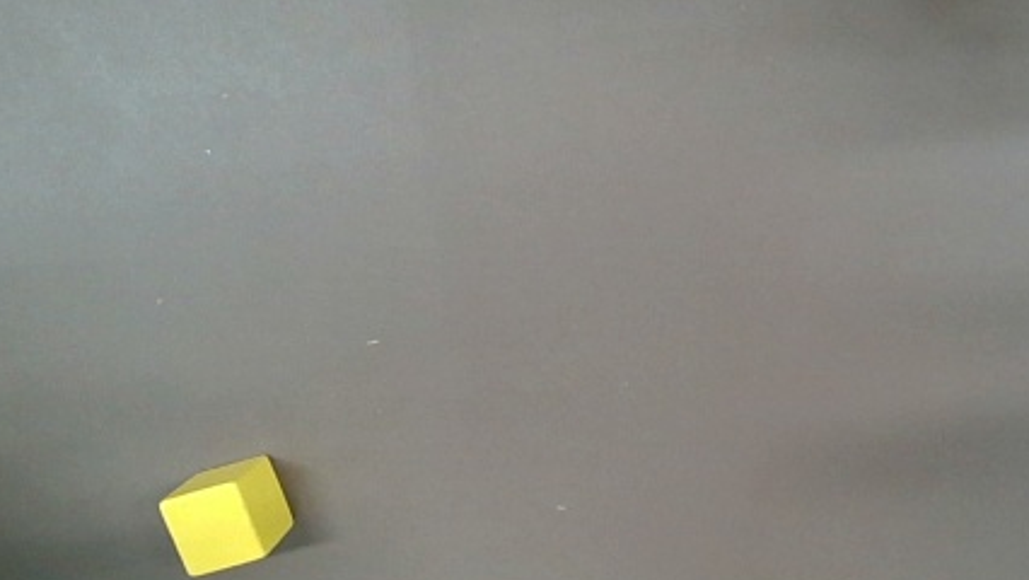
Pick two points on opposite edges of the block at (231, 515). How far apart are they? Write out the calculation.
Physical size ≈ 6.6 cm
Endpoints: (173, 539), (285, 494)
Size in the image = √((285 − 173)² + (539 − 494)²) = 121 px
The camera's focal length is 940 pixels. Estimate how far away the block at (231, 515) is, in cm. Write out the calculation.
Distance from the camera = focal length × physical size / size in the image = 940 × 6.6 / 121 = 51.3 cm
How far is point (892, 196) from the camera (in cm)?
53.0
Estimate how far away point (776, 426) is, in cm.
56.1
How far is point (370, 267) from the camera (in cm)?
54.8
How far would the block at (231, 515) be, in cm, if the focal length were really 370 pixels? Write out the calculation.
Distance from the camera = focal length × physical size / size in the image = 370 × 6.6 / 121 = 20.2 cm
